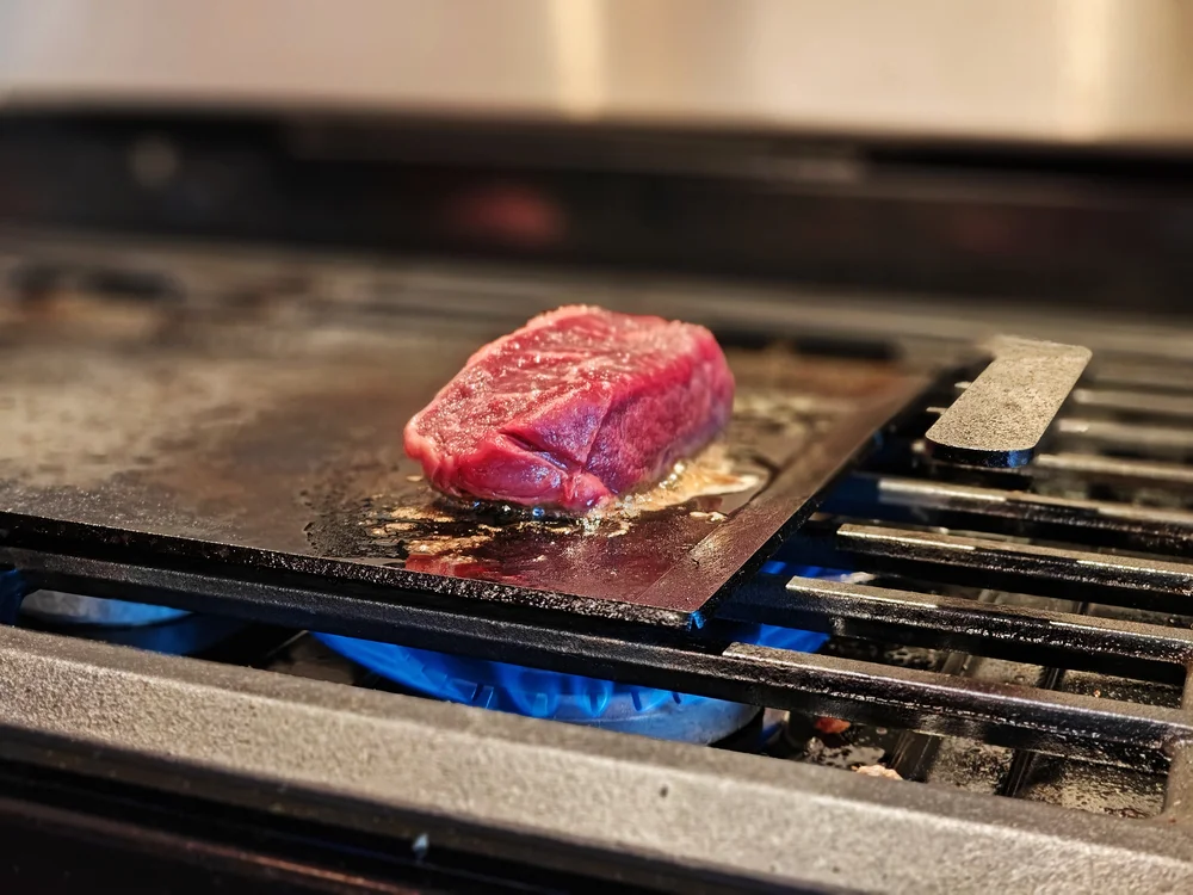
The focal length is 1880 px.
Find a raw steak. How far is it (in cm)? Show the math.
Pixel: (573, 409)
Opposite edges: (408, 452), (728, 369)
Apparent size = sqrt((728 - 408)**2 + (452 - 369)**2) = 331 px
Real size ~ 8.8 cm
Depth = focal length * real size / apparent size = 1880 * 8.8 / 331 = 50.0 cm
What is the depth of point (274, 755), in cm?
40.8
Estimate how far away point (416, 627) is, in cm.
43.3
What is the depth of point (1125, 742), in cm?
39.3
